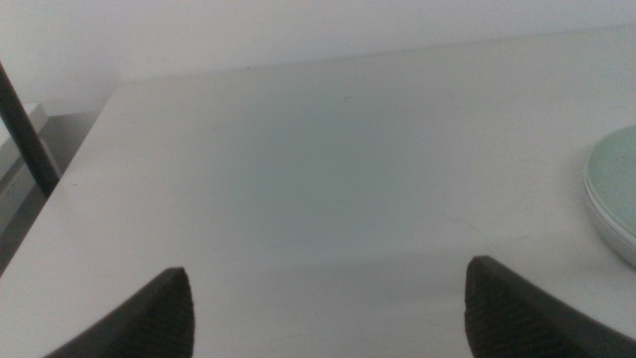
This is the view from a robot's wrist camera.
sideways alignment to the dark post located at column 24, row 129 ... Left: 24.4 centimeters
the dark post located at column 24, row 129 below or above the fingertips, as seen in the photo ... Above
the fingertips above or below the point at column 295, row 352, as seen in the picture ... Above
